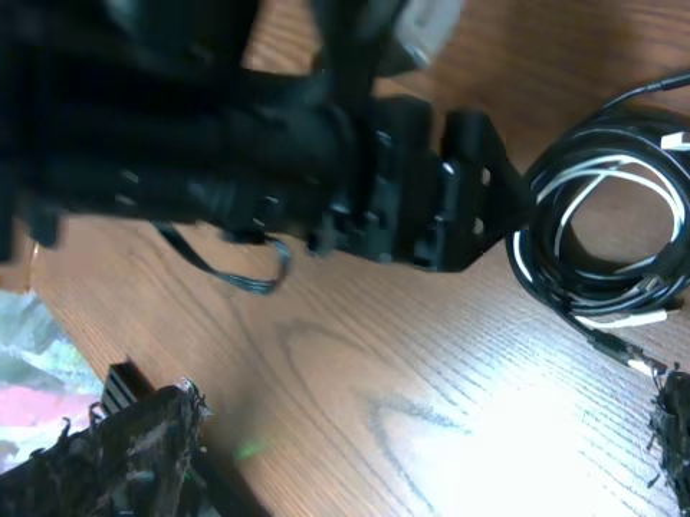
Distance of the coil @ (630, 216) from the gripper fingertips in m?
0.214

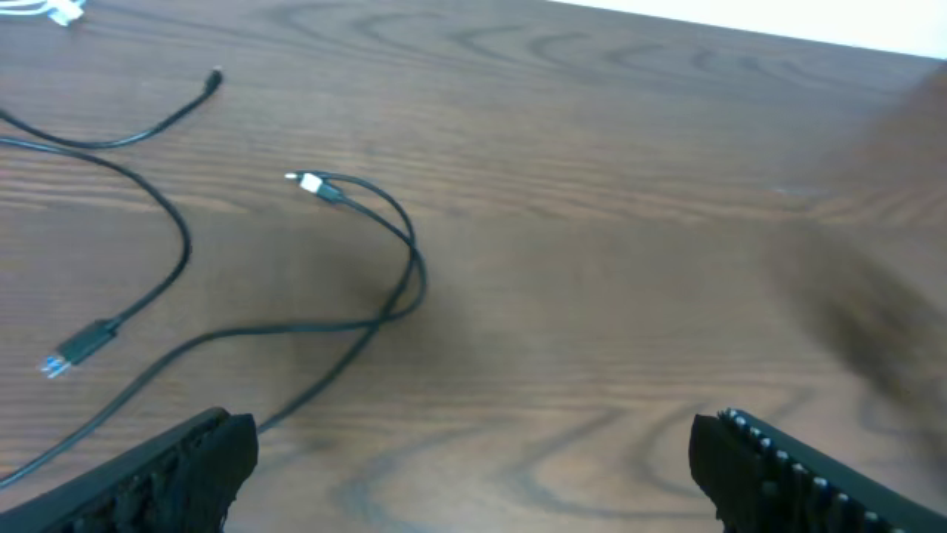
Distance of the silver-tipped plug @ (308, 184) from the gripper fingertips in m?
0.343

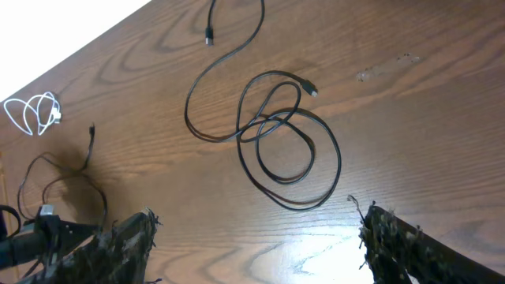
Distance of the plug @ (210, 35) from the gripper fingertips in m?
0.447

